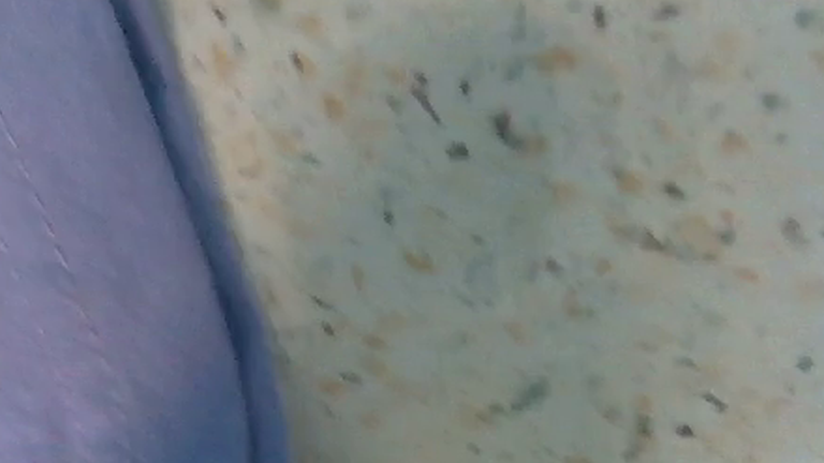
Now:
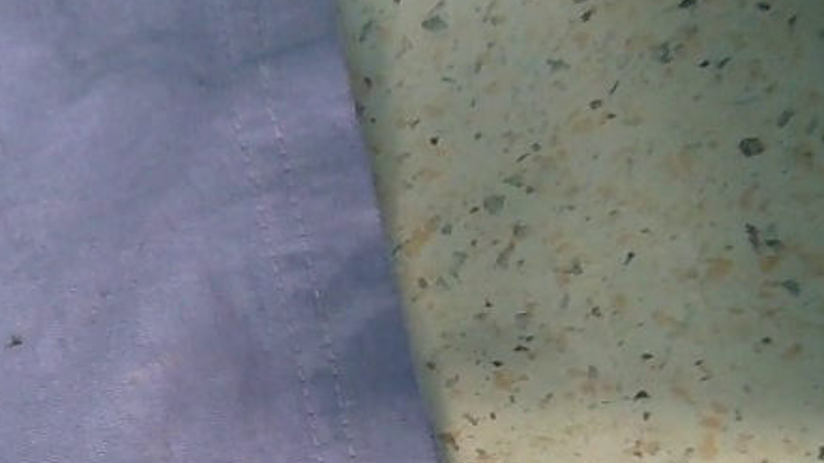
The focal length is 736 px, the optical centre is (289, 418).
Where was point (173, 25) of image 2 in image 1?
out of view
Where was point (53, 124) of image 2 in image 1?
out of view
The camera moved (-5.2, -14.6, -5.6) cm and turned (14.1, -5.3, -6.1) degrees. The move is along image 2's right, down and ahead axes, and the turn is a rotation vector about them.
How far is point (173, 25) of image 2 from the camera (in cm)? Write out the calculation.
Match in image 1: out of view, so can't triangulate
Estimated depth ~ 14.4 cm
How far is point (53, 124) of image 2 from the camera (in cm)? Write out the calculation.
Match in image 1: out of view, so can't triangulate
Estimated depth ~ 15.2 cm
